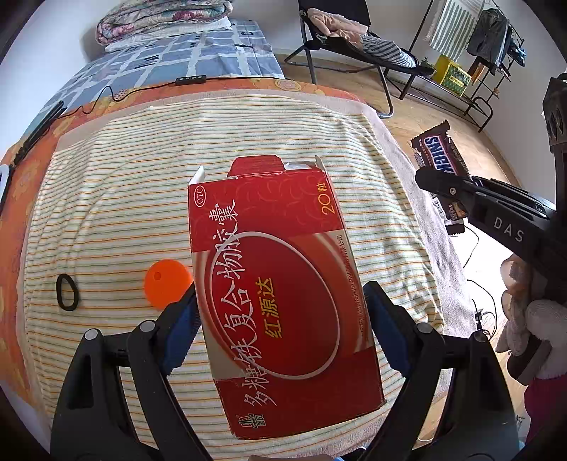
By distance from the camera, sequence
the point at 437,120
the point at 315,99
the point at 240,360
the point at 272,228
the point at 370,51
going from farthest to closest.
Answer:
the point at 437,120 > the point at 370,51 > the point at 315,99 > the point at 272,228 > the point at 240,360

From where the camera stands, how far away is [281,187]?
10.9cm

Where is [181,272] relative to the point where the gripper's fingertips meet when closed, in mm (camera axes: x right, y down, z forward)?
(-85, 6, 33)

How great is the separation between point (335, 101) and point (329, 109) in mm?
55

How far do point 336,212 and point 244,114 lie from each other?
26.3cm

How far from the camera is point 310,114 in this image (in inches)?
12.83

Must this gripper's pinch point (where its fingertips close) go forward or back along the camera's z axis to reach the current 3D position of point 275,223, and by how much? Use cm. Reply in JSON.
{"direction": "back", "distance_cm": 3.0}

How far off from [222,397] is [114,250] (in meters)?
0.19

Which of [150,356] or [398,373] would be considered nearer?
[150,356]

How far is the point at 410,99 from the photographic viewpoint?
4.347 feet

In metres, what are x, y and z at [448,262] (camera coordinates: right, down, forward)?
(0.245, 0.058, 0.255)

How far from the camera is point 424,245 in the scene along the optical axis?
256mm

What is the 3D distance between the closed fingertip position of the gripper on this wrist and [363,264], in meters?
0.13

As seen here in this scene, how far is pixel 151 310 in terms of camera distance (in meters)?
0.16

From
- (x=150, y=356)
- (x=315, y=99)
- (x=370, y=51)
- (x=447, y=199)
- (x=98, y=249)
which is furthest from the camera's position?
(x=370, y=51)

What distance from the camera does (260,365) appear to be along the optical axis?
0.252ft

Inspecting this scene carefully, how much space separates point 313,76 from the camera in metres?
0.90

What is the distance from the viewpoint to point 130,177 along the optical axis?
217 mm

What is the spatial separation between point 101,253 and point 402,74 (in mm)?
2164

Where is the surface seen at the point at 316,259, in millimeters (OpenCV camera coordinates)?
(15, 16, 97)

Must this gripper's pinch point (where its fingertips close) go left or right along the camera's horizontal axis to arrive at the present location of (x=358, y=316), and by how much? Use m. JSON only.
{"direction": "right", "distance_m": 0.034}

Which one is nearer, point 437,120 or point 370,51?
point 370,51

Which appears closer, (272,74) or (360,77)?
(272,74)

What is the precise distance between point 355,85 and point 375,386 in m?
1.57

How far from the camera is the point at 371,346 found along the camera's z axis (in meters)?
0.08

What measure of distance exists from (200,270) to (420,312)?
0.24 metres

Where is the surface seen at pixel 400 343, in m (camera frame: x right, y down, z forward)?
(0.044, 0.045, 0.065)
